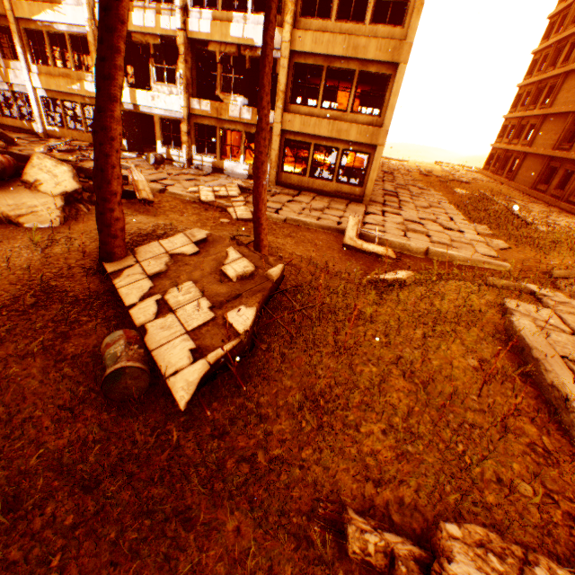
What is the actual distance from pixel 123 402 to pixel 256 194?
167 inches

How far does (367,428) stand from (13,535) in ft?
10.9

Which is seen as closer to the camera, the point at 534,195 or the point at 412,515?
the point at 412,515

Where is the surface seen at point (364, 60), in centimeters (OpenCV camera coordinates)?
(319, -941, 1192)

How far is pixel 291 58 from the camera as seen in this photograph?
1259cm

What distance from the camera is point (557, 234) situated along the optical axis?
11930mm

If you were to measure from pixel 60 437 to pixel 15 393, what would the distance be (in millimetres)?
863

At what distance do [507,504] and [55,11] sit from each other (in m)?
23.7

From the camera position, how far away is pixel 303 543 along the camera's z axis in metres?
2.49

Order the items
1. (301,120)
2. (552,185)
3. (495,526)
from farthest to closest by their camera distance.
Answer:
(552,185)
(301,120)
(495,526)

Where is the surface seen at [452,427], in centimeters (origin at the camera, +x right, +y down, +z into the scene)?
(181, 154, 316)

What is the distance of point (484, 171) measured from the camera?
36.5m

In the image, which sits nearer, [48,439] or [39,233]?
[48,439]

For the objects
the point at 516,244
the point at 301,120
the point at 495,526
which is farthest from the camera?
the point at 301,120

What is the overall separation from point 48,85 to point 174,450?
2210cm

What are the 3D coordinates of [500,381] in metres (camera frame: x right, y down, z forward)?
(2.86, 1.26, 3.86)

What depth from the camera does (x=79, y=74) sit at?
15523mm

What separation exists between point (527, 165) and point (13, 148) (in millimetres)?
38311

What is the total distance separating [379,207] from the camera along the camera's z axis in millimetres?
14461

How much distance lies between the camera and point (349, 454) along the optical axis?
2.89 meters

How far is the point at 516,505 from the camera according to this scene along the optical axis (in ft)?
8.39

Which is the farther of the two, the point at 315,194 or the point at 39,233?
the point at 315,194

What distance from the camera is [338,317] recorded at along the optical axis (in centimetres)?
501
